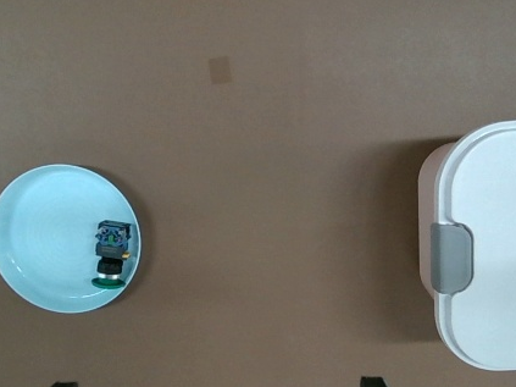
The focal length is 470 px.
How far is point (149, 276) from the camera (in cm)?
59.5
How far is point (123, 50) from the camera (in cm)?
54.8
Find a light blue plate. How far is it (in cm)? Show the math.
Pixel: (46, 215)
Edge pixels: (65, 165), (65, 311)
Apparent size = 311 − 165 = 146 px
Physical size ≈ 18.1 cm
Depth = focal length × physical size / apparent size = 470 × 18.1 / 146 = 58.3 cm
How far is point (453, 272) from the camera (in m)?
0.429
